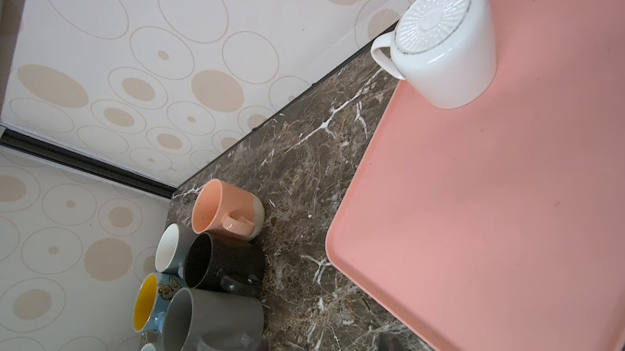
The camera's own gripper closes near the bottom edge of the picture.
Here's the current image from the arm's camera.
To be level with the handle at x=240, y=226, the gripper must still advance 28.7 cm.
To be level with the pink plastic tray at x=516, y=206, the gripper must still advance 15.2 cm.
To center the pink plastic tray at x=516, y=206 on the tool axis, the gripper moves 17.6 cm to the right and 3.4 cm down.
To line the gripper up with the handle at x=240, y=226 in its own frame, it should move 12.0 cm to the left and 14.1 cm down.
